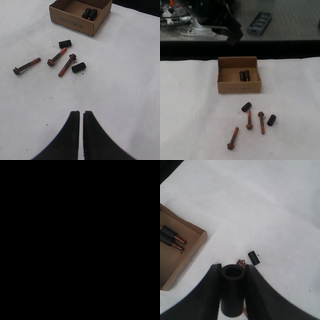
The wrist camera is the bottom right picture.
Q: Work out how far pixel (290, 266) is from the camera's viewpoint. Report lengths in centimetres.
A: around 43.3 cm
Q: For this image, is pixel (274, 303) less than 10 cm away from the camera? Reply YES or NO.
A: YES
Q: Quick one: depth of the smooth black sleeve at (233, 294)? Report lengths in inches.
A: around 4.2 in
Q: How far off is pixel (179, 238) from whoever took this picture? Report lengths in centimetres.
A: around 38.4 cm
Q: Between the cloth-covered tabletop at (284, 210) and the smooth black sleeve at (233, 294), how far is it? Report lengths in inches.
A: around 16.3 in
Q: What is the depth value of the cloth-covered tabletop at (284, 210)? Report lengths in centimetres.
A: around 47.8 cm
